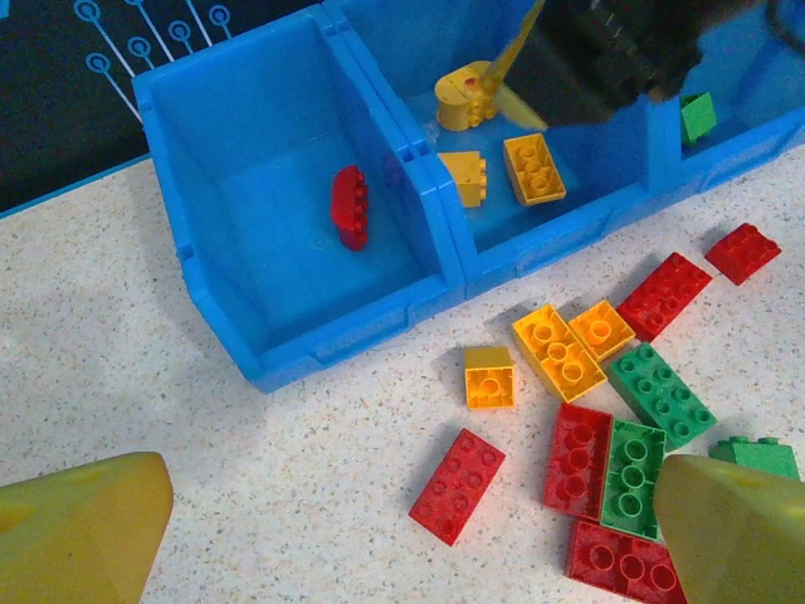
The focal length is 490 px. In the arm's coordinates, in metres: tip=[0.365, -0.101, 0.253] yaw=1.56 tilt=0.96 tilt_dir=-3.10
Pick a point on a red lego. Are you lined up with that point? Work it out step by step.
Red lego: at (466, 472)
Where the gripper would land if lowered straight down: (443, 532)
Gap right in the image ~ 0.015 m
Gap up in the image ~ 0.034 m
Image right, in the arm's axes = (cos(yaw), sin(yaw)) = (cos(1.56), sin(1.56)) = (0.011, 1.000)
Image up, in the arm's axes = (-sin(yaw), cos(yaw)) = (-1.000, 0.011)
Move = gap right * image right + gap up * image up = 0.015 * (0.011, 1.000) + 0.034 * (-1.000, 0.011) = (-0.034, 0.015) m
Goal = tip + move = (0.365, -0.101) + (-0.034, 0.015) = (0.331, -0.086) m
Length of the move = sqrt((-0.034)**2 + 0.015**2) = 0.037 m
Lined up (within 0.02 m)? 0.037 >= 0.02, so no
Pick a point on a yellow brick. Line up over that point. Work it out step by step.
Yellow brick: at (487, 365)
Where the gripper would land if lowered straight down: (443, 532)
Gap right in the image ~ 0.032 m
Gap up in the image ~ 0.099 m
Image right, in the arm's axes = (cos(yaw), sin(yaw)) = (cos(1.56), sin(1.56)) = (0.011, 1.000)
Image up, in the arm's axes = (-sin(yaw), cos(yaw)) = (-1.000, 0.011)
Move = gap right * image right + gap up * image up = 0.032 * (0.011, 1.000) + 0.099 * (-1.000, 0.011) = (-0.099, 0.033) m
Goal = tip + move = (0.365, -0.101) + (-0.099, 0.033) = (0.266, -0.068) m
Length of the move = sqrt((-0.099)**2 + 0.033**2) = 0.104 m
Lined up already (within 0.02 m)? 0.104 >= 0.02, so no
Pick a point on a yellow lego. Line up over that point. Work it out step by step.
Yellow lego: at (532, 170)
Where the gripper would land if lowered straight down: (443, 532)
Gap right in the image ~ 0.080 m
Gap up in the image ~ 0.264 m
Image right, in the arm's axes = (cos(yaw), sin(yaw)) = (cos(1.56), sin(1.56)) = (0.011, 1.000)
Image up, in the arm's axes = (-sin(yaw), cos(yaw)) = (-1.000, 0.011)
Move = gap right * image right + gap up * image up = 0.080 * (0.011, 1.000) + 0.264 * (-1.000, 0.011) = (-0.263, 0.083) m
Goal = tip + move = (0.365, -0.101) + (-0.263, 0.083) = (0.102, -0.018) m
Length of the move = sqrt((-0.263)**2 + 0.083**2) = 0.276 m
Lined up already (within 0.02 m)? 0.276 >= 0.02, so no
